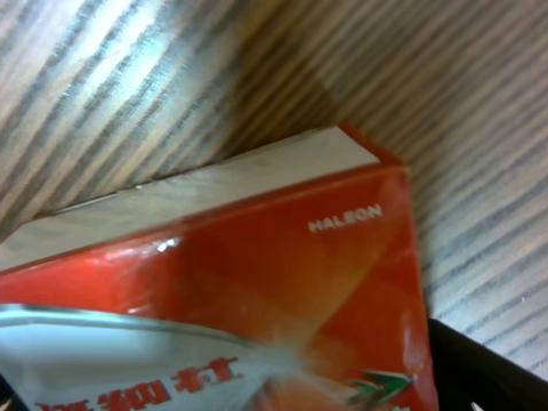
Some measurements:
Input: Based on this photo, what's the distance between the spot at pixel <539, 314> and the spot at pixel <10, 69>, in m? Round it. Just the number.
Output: 0.13
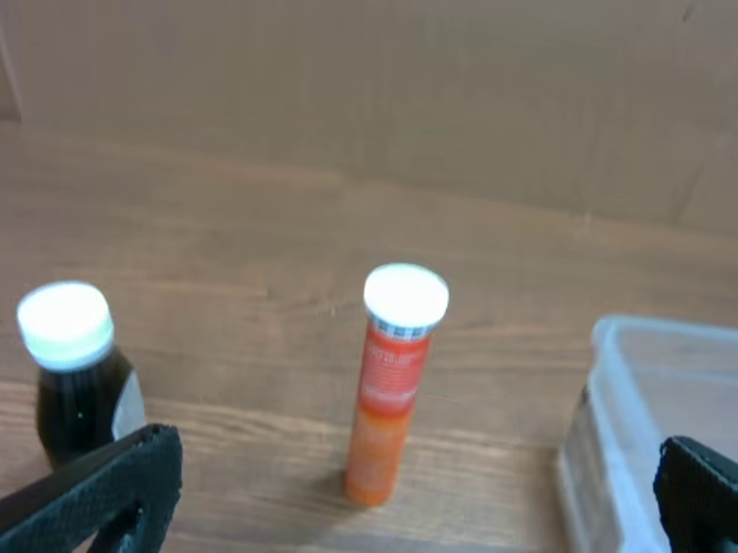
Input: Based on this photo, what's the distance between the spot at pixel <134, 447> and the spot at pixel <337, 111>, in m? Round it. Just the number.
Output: 0.53
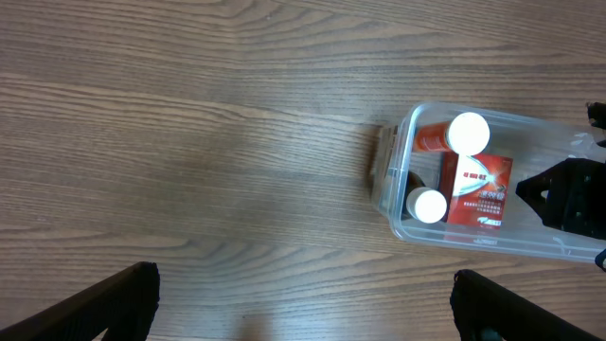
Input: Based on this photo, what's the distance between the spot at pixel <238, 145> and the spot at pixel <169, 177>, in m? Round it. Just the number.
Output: 0.09
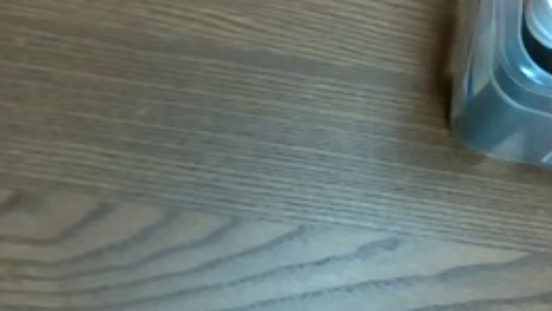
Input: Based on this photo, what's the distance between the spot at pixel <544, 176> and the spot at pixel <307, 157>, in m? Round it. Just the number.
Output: 0.13
